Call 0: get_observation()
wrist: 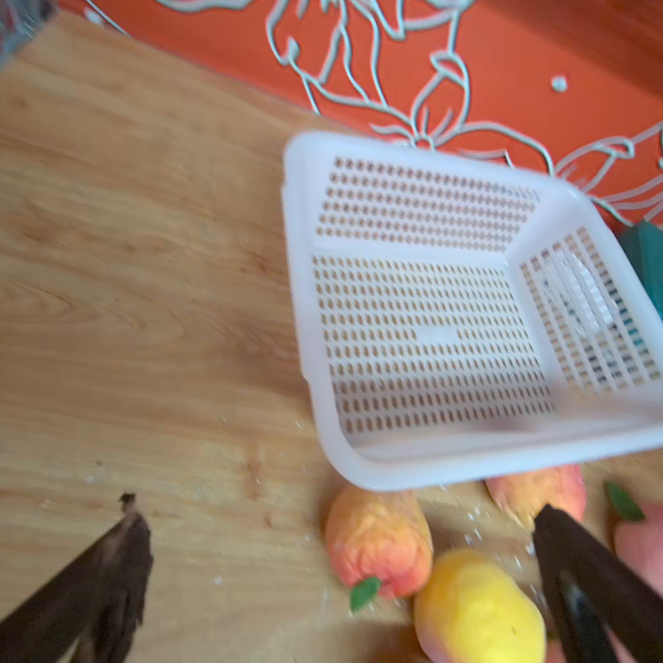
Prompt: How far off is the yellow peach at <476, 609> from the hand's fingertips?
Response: About 198 millimeters.

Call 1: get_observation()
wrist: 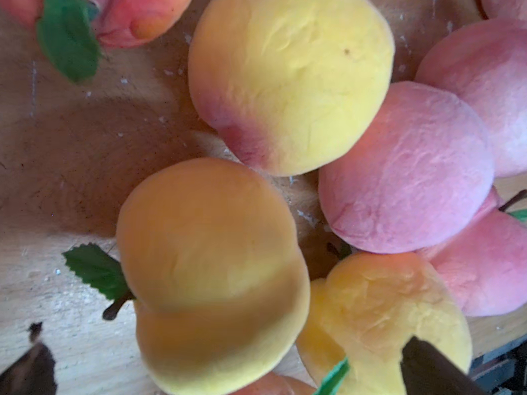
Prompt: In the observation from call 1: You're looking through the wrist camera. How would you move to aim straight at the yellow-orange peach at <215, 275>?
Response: Left 0 millimeters, then up 14 millimeters.

